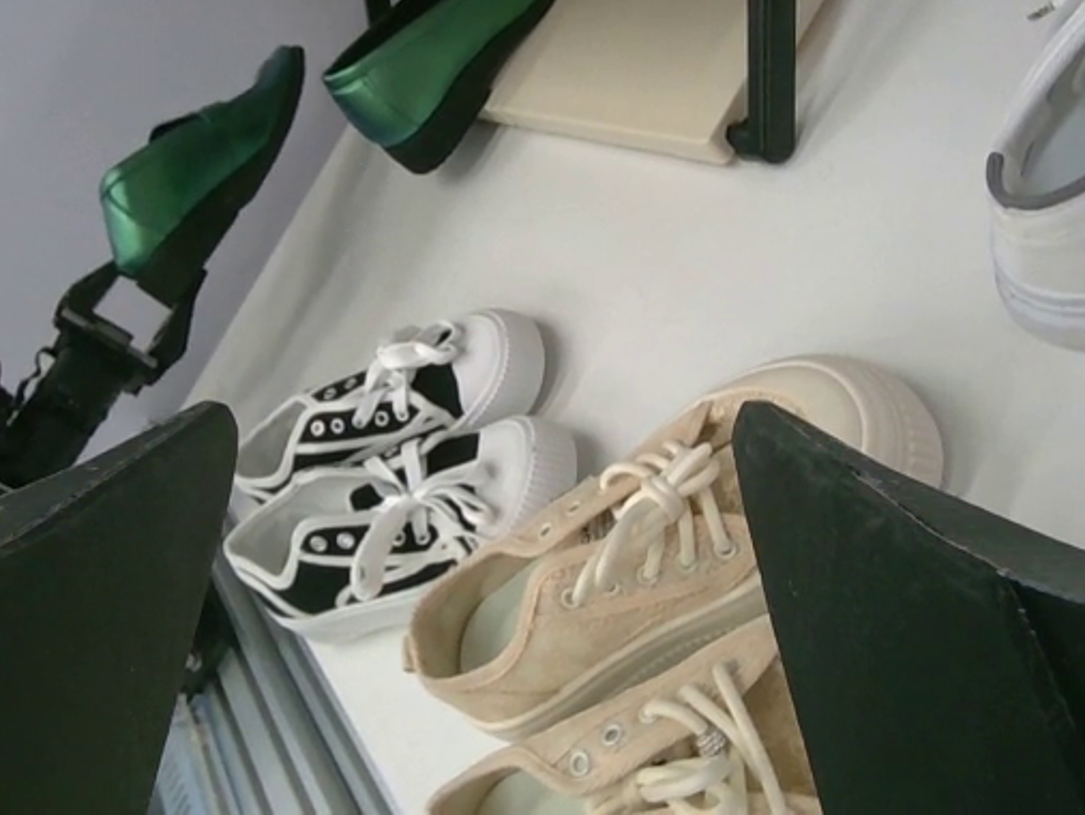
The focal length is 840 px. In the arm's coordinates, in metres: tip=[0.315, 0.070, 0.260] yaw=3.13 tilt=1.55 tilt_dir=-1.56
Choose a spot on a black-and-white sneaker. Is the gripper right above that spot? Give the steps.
Black-and-white sneaker: pixel (339, 556)
Going straight down, the gripper lands at: (961, 691)
Gap right in the image ≈ -0.280 m
Gap up in the image ≈ 0.105 m
Image right, in the arm's axes = (cos(yaw), sin(yaw)) = (cos(3.13), sin(3.13)) = (-1.000, 0.012)
Image up, in the arm's axes = (-sin(yaw), cos(yaw)) = (-0.012, -1.000)
Move = gap right × image right + gap up × image up = -0.280 × (-1.000, 0.012) + 0.105 × (-0.012, -1.000) = (0.279, -0.108) m
Target = tip + move = (0.315, 0.070) + (0.279, -0.108) = (0.594, -0.038) m
Length of the move = √(0.279² + (-0.108)²) = 0.299 m
Lined up (within 0.02 m)? 0.299 ≥ 0.02, so no
